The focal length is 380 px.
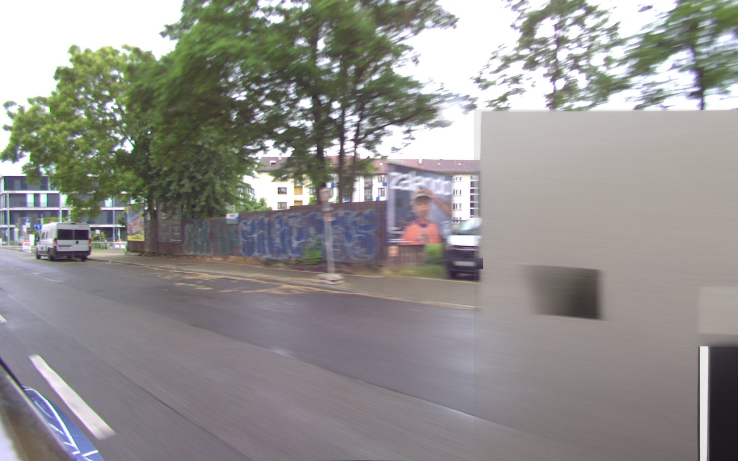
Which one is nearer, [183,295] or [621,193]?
[183,295]

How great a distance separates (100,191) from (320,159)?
2144cm

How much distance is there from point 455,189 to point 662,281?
7163mm

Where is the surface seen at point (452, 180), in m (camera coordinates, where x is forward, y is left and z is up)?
(14.67, -3.40, 1.80)

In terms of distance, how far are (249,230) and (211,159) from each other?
566cm

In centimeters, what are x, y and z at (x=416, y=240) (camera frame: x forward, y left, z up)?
(1322, -184, -38)

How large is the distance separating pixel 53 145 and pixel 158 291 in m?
12.5

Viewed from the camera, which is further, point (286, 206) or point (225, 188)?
point (286, 206)

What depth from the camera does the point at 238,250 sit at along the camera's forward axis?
18.3 metres

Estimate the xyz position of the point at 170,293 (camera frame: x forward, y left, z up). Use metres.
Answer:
(11.13, 5.61, -1.81)

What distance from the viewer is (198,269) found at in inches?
704

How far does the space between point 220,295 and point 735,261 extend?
1156 cm

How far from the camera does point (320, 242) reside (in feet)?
47.0

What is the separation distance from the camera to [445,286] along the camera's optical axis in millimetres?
10291

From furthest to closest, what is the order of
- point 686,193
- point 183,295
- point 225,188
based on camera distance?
point 686,193 > point 225,188 > point 183,295

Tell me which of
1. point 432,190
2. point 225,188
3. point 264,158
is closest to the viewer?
point 432,190

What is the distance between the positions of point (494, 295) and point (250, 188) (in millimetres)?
18071

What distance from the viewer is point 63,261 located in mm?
24516

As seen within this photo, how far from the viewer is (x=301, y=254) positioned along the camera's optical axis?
1487 centimetres

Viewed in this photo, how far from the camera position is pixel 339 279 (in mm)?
10908

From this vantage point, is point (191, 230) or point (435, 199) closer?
point (435, 199)

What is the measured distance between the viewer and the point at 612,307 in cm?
700

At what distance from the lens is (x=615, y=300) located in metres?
7.80
